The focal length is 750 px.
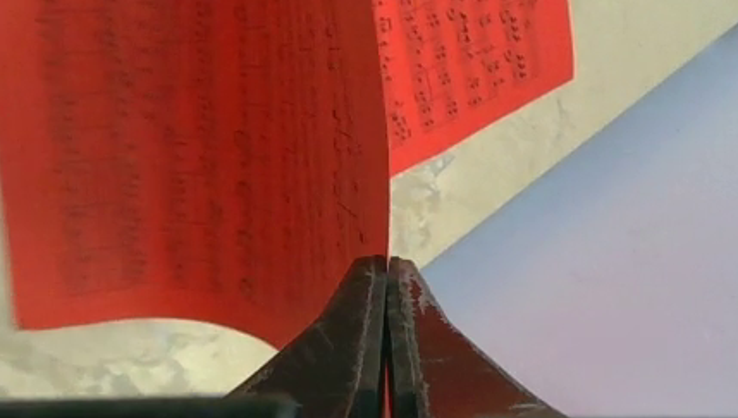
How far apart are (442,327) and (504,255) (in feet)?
1.246

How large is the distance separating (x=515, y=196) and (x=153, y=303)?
0.247 m

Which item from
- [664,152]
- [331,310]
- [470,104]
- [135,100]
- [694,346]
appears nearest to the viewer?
[331,310]

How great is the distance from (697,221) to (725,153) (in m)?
0.071

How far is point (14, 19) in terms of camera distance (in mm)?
290

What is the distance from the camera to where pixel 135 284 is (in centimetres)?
35.1

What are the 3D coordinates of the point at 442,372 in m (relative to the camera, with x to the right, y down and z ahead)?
(0.009, 0.019, 0.087)

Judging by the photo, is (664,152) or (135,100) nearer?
(135,100)

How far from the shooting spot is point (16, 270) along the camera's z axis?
1.046ft

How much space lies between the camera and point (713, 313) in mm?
388

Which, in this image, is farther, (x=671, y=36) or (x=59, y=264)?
(x=671, y=36)

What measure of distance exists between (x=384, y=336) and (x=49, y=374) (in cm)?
28.4

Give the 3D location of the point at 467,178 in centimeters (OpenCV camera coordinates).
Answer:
(6.0, -1.9, 45.3)

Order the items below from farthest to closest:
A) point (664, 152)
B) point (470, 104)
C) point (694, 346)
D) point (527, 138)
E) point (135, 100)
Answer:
point (664, 152), point (527, 138), point (470, 104), point (694, 346), point (135, 100)

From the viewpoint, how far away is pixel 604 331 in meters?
0.403

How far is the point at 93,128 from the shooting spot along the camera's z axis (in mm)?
319

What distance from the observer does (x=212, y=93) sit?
1.126ft

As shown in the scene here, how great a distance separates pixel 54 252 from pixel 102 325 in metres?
0.044

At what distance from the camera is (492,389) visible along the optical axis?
8.2 cm

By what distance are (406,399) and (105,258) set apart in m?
0.287

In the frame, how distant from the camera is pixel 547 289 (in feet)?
1.448

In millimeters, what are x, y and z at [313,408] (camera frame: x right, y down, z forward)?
(-5, 20, 76)

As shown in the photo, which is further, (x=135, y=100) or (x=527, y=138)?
(x=527, y=138)
